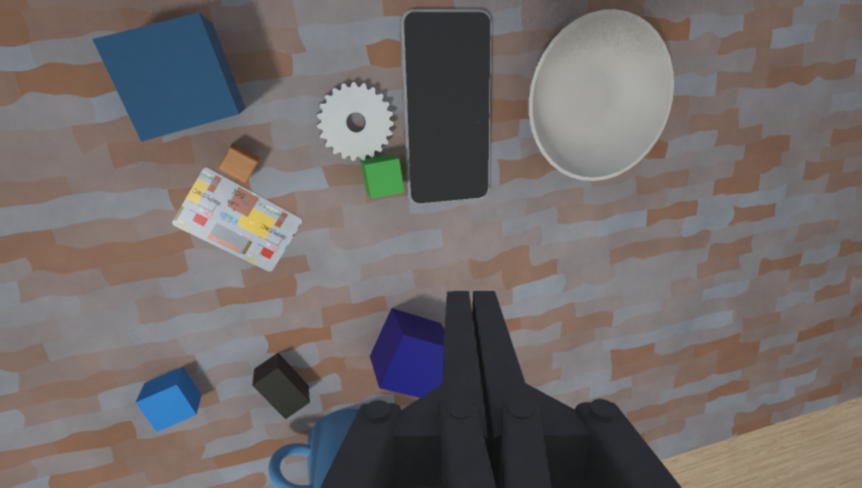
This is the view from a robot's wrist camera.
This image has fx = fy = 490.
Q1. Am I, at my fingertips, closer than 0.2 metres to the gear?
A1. No

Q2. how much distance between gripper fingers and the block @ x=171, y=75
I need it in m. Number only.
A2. 0.271

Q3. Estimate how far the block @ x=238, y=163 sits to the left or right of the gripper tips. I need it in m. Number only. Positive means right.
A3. -0.155

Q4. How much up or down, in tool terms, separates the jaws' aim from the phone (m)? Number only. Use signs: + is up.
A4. +0.011

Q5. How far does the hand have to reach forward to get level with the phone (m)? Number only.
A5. 0.306

